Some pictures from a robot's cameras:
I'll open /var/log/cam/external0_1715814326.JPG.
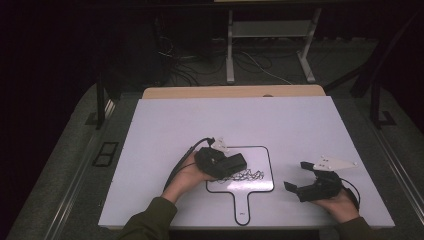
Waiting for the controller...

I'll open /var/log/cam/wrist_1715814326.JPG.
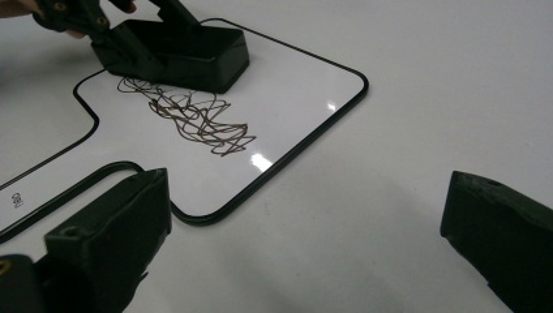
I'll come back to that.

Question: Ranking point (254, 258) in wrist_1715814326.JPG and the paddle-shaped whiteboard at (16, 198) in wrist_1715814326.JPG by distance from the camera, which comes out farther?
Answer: the paddle-shaped whiteboard at (16, 198) in wrist_1715814326.JPG

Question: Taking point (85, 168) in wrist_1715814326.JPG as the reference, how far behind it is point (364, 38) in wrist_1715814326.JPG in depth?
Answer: 72 mm

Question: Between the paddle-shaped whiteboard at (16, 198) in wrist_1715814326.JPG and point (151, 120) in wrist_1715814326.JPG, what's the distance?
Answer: 91 mm

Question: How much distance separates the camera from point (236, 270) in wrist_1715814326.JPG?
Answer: 133 mm

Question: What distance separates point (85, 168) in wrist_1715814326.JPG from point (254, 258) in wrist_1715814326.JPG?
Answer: 128 mm

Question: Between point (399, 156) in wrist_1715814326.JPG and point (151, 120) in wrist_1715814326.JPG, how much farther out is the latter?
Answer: 39 mm

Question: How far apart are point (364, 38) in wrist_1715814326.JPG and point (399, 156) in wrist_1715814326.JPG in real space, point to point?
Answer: 137 mm

